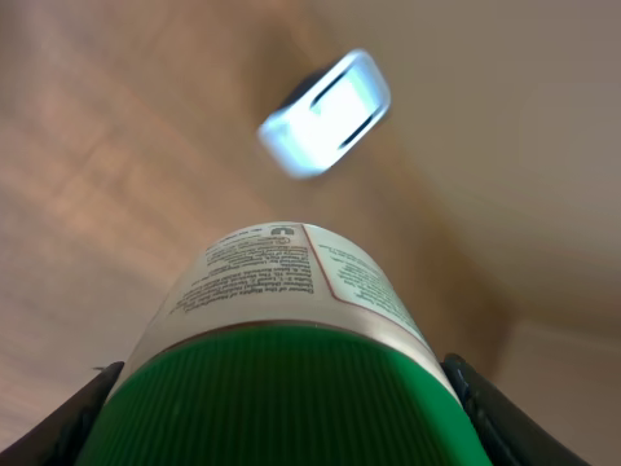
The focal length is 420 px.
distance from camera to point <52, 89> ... 36.1 cm
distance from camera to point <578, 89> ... 46.1 cm
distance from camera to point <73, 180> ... 37.5 cm
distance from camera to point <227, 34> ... 47.6 cm
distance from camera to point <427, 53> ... 51.2 cm
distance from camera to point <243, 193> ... 50.2 cm
